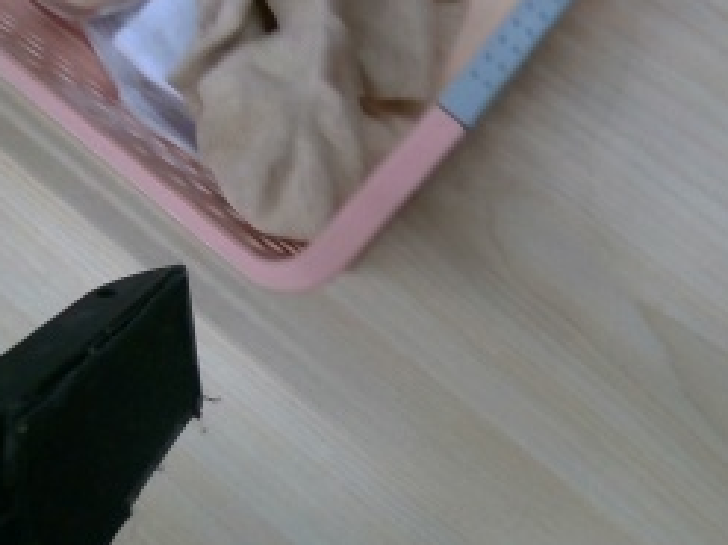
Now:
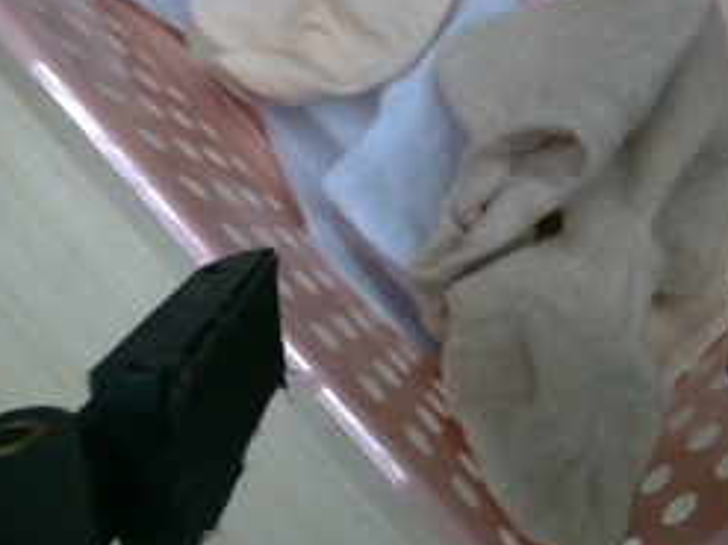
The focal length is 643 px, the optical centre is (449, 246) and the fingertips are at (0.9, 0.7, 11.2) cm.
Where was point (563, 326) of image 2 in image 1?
[274, 81]
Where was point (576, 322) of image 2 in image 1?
[282, 76]
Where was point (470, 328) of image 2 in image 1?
[215, 105]
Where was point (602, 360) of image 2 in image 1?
[299, 94]
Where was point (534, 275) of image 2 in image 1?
[255, 56]
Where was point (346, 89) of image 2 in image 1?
out of view
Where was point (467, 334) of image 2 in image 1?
[213, 109]
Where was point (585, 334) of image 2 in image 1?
[287, 81]
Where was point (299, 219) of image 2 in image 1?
[114, 92]
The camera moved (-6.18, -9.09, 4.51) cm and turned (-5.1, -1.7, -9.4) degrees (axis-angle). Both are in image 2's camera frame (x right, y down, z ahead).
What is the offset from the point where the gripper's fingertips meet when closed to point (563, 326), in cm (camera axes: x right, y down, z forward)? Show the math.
Same point in image 1: (274, 81)
Lens distortion: small
Without the rotation = (274, 81) rotated by (5.1, 1.7, 9.4) degrees = (324, -6)
Disparity in y = -6 − 326 = -332 px
Pixels from centre = -6 − 246 = -252 px
Depth = (focal length × move down − pixels from centre × move ahead) ÷ disparity = (643 × (-9.09) − (-252) × 4.51) ÷ (-332) = (-5844.87 − (-1136.52)) ÷ (-332) = -4708.35 ÷ (-332) = 14.2 cm
Right of the camera = (x − centre x) × depth ÷ focal length = (563 − 449) × 14.2 ÷ 643 = 2.5 cm
Down from the camera = (y − centre y) × depth ÷ focal length = (326 − 246) × 14.2 ÷ 643 = 1.8 cm
Offset = (right, down, depth) − fingertips = (2.5, 1.8, 14.2) − (0.9, 0.7, 11.2) = (1.6, 1.1, 3.0) cm
Between the fingers? no
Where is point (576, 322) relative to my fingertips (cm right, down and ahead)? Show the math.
Same point in image 1: (282, 76)
Lens distortion: small
Without the rotation = (282, 76) rotated by (5.1, 1.7, 9.4) degrees = (333, -10)
Disparity in y = -10 − 322 = -332 px
Pixels from centre = -10 − 246 = -256 px
Depth = (focal length × move down − pixels from centre × move ahead) ÷ disparity = (643 × (-9.09) − (-256) × 4.51) ÷ (-332) = (-5844.87 − (-1154.56)) ÷ (-332) = -4690.31 ÷ (-332) = 14.1 cm
Right of the camera = (x − centre x) × depth ÷ focal length = (576 − 449) × 14.1 ÷ 643 = 2.8 cm
Down from the camera = (y − centre y) × depth ÷ focal length = (322 − 246) × 14.1 ÷ 643 = 1.7 cm
Offset = (right, down, depth) − fingertips = (2.8, 1.7, 14.1) − (0.9, 0.7, 11.2) = (1.9, 1.0, 2.9) cm
Between the fingers? no
